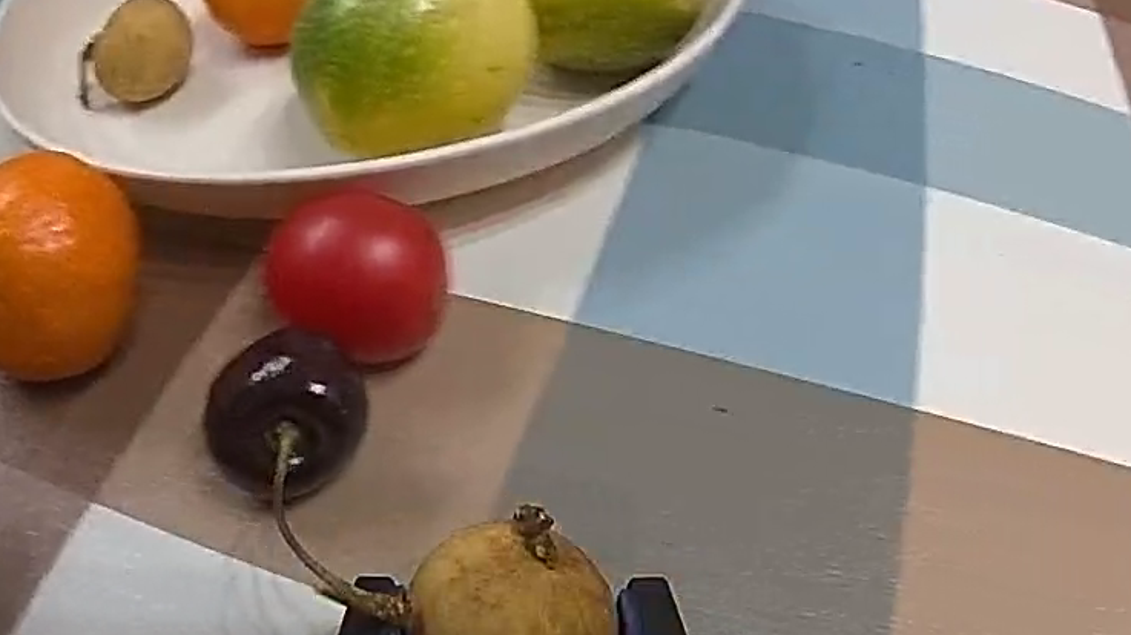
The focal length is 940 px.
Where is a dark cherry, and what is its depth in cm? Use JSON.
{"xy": [296, 388], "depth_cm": 13.9}
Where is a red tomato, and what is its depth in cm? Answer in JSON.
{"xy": [356, 264], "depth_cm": 14.9}
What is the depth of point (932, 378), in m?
0.162
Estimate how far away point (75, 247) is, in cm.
14.5
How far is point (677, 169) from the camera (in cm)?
20.0
